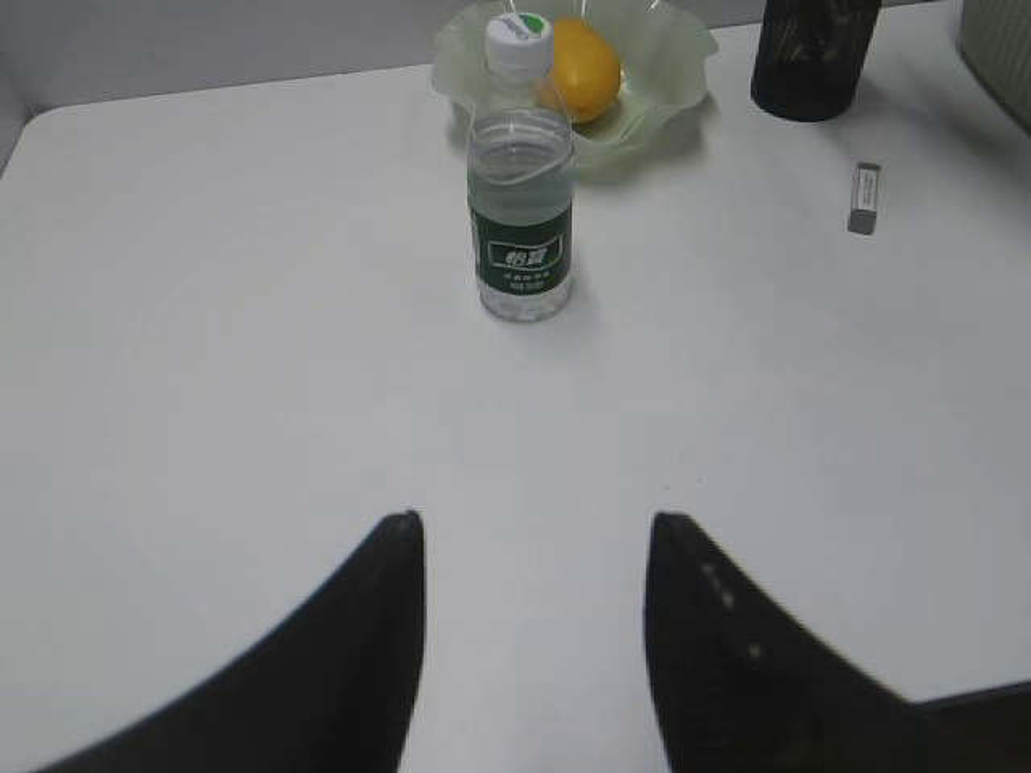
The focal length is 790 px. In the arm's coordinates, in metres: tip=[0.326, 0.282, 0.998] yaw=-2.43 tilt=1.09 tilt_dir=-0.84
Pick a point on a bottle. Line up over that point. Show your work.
Bottle: at (522, 190)
Going straight down, the gripper lands: below the image
Gap right in the image ≈ -0.006 m
Gap up in the image ≈ 0.284 m
Image right, in the arm's axes = (cos(yaw), sin(yaw)) = (cos(-2.43), sin(-2.43)) = (-0.757, -0.653)
Image up, in the arm's axes = (-sin(yaw), cos(yaw)) = (0.653, -0.757)
Move = gap right × image right + gap up × image up = -0.006 × (-0.757, -0.653) + 0.284 × (0.653, -0.757) = (0.190, -0.211) m
Goal = tip + move = (0.326, 0.282) + (0.190, -0.211) = (0.516, 0.071) m
Length of the move = √(0.190² + (-0.211)²) = 0.284 m
Lined up already (within 0.02 m)? 0.284 ≥ 0.02, so no
